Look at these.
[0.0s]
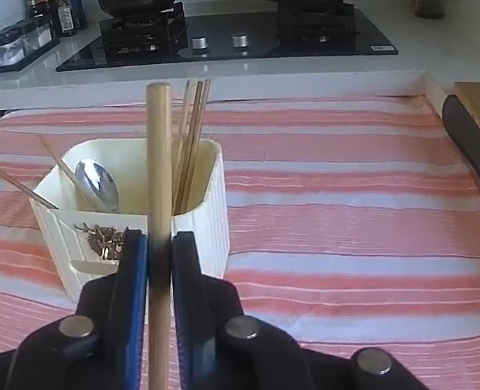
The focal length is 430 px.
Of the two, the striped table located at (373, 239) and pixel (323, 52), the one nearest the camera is the striped table located at (373, 239).
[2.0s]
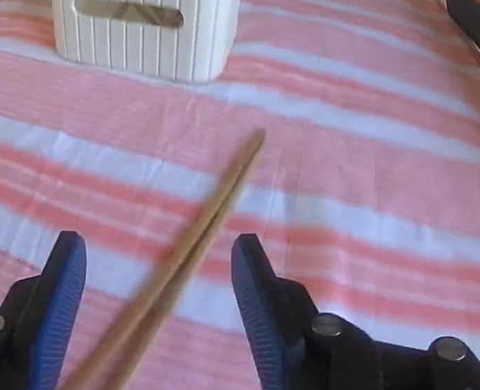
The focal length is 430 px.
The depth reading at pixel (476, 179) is 32.5 cm.
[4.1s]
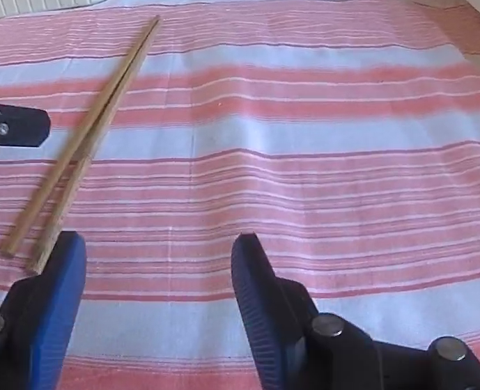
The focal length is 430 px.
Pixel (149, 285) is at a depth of 17.2 cm.
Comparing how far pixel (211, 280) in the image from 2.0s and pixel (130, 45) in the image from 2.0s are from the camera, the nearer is pixel (211, 280) in the image from 2.0s.
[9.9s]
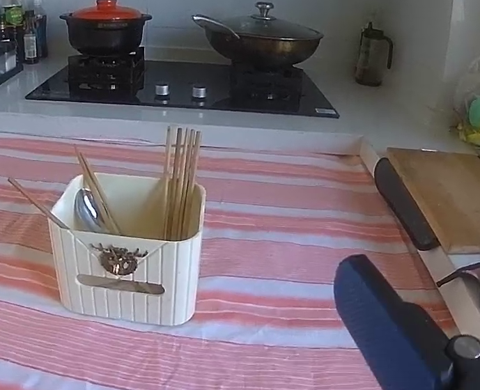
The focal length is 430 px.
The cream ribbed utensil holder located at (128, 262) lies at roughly 42.3 cm from the camera.
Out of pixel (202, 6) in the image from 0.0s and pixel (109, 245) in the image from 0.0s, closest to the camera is pixel (109, 245) in the image from 0.0s.
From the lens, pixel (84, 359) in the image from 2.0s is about 18.4 cm away.
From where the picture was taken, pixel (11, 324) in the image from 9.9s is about 42.5 cm away.
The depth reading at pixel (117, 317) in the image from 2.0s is 20.4 cm.
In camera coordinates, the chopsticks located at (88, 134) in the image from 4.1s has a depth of 23.3 cm.
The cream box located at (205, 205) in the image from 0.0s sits 34.0 cm from the camera.
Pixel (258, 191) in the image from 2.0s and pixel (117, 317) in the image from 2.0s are 12.4 cm apart.
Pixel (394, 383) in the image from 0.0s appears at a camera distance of 7.4 cm.
